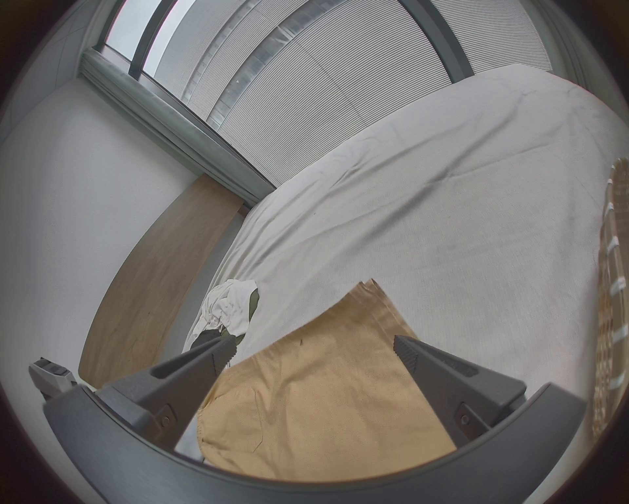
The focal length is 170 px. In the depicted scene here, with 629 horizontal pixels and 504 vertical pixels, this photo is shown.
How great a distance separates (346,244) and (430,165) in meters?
0.226

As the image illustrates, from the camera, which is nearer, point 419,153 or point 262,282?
point 419,153

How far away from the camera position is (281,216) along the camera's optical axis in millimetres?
656

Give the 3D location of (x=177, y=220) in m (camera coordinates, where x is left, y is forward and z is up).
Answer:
(0.838, 0.863, 0.196)

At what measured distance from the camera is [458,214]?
0.184 meters

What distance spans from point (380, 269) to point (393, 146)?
1.260ft

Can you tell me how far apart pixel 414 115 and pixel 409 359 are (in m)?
0.716

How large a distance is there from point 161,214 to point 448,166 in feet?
4.493

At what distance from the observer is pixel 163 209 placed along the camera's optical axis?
86.5 centimetres

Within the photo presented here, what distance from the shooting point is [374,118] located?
73.3 cm

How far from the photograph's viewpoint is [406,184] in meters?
0.284

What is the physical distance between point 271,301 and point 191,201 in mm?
1027

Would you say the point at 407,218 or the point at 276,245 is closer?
the point at 407,218

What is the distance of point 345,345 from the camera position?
0.197 metres

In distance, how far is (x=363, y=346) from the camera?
181 millimetres

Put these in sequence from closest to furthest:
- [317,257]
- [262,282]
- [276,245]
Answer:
[317,257] → [262,282] → [276,245]

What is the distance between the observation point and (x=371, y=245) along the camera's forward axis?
0.265 m

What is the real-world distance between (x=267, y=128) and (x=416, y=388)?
1.252 metres

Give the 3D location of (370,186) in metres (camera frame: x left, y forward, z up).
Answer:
(-0.128, 0.363, 0.152)

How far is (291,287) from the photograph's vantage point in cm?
35.2

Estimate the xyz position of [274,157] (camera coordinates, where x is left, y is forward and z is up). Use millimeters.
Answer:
(269, 1044, 643)

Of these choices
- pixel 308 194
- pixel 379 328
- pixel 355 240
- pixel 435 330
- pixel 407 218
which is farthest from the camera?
pixel 308 194

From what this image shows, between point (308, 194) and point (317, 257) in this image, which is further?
point (308, 194)
